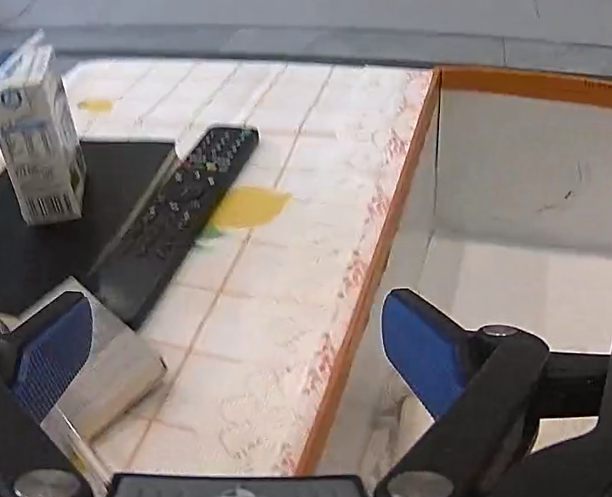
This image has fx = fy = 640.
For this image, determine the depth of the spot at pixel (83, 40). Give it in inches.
71.9 inches.
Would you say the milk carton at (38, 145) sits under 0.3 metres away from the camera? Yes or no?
No.
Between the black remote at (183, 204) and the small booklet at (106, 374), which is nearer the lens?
The small booklet.
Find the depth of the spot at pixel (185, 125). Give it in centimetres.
56.6 centimetres.
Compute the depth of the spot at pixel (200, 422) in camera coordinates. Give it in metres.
0.325 metres.
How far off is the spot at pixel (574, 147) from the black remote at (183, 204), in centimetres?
27.1 centimetres.
